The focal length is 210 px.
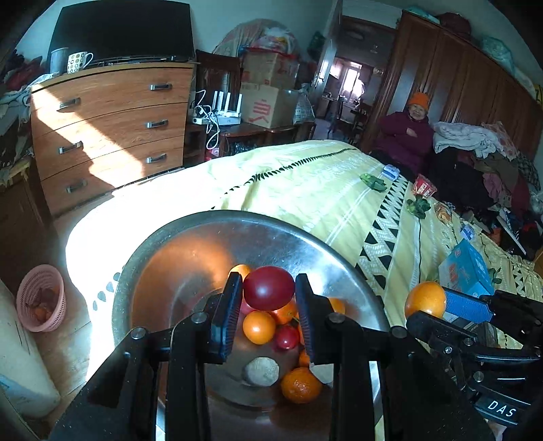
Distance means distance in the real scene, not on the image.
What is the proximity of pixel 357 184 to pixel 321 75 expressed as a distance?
187.6 cm

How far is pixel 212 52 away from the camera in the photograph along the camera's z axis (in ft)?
3.452

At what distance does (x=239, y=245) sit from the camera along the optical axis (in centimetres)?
25.8

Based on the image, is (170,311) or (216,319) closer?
(216,319)

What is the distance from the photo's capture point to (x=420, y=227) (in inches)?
23.57

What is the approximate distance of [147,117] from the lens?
2.331 feet

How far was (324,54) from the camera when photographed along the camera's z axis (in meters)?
1.466

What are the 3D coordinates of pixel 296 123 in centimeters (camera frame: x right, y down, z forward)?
(22.7, -92.9, 171.2)

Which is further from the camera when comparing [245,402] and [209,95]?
[209,95]

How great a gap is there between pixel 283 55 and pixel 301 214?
54.70 inches

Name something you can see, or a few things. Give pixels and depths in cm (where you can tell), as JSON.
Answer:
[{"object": "steel bowl", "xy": [210, 237], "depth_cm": 22.8}, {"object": "pink basket", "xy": [42, 299]}, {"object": "spotted mug", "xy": [79, 62]}]

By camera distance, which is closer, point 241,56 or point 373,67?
point 241,56

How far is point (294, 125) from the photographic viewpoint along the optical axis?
5.635 feet

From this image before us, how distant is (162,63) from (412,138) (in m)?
1.621

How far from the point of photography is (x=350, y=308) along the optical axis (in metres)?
0.246

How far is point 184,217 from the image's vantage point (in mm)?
205

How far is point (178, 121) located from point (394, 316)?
110.0cm

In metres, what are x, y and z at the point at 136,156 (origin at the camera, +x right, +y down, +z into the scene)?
(-0.619, -0.321, 0.774)
